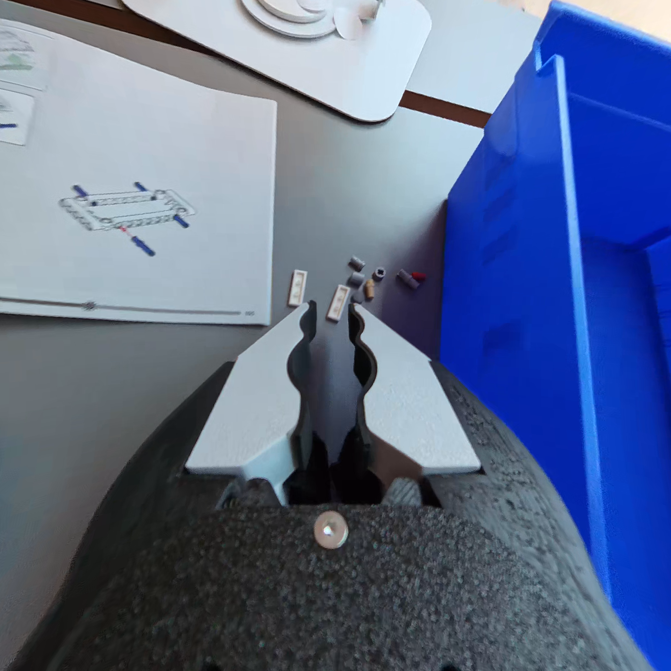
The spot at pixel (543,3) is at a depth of 167.8 centimeters.
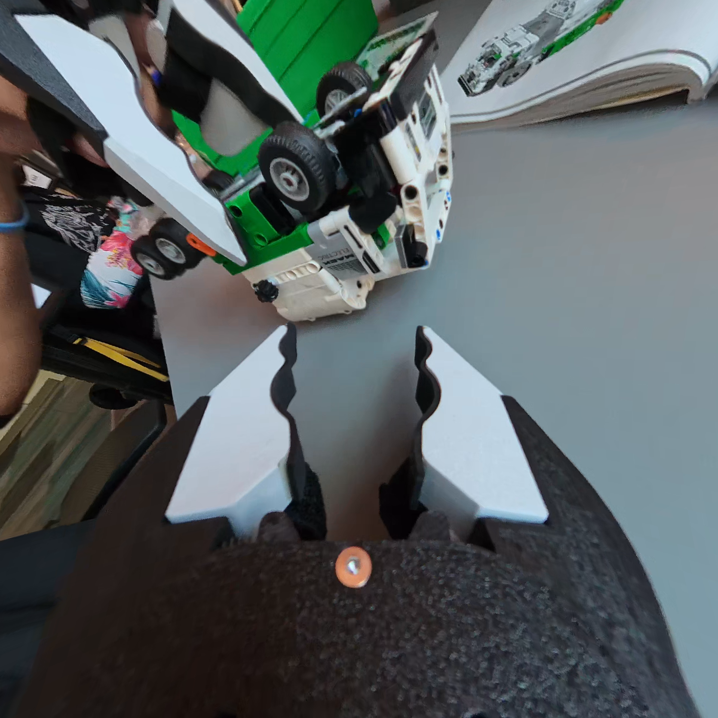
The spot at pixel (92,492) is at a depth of 42.2 centimeters.
